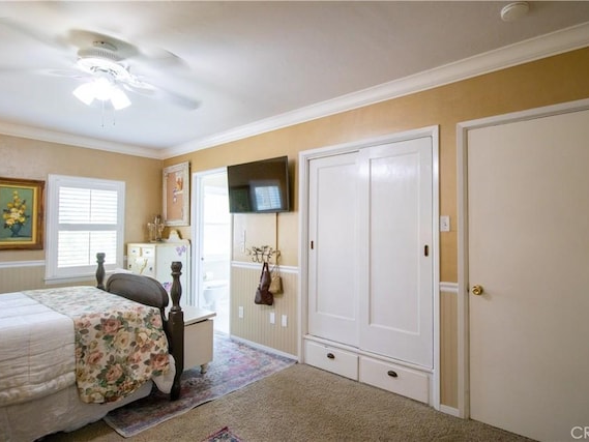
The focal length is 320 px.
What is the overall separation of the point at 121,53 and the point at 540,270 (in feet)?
10.1

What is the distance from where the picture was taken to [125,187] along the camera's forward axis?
4.74m

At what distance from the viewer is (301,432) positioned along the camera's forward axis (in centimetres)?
213

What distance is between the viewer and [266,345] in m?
3.55

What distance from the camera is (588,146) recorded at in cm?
185

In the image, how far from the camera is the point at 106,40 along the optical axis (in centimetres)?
205

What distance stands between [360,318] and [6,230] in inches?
160

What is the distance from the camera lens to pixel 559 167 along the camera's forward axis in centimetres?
193

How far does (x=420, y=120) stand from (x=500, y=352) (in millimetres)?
1758

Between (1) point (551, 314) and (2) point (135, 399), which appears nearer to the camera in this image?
(1) point (551, 314)

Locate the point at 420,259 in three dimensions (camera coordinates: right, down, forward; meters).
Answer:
(1.00, 0.30, 2.49)

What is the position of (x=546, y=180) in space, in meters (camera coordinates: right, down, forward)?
(1.59, -0.25, 1.97)

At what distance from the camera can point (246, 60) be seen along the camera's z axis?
2.26 m

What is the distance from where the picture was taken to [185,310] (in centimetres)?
308

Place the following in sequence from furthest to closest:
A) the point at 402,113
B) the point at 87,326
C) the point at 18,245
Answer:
the point at 18,245 > the point at 402,113 > the point at 87,326

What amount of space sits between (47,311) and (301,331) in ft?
6.84

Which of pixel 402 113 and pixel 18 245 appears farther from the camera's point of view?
pixel 18 245

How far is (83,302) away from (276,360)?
71.6 inches

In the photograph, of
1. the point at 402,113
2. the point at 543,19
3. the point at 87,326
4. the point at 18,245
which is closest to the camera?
the point at 543,19

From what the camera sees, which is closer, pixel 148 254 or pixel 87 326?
pixel 87 326

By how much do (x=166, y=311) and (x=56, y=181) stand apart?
2.64m

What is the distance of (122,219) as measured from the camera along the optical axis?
15.4ft

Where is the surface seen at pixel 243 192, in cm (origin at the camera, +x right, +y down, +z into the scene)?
(-57, -33, 368)
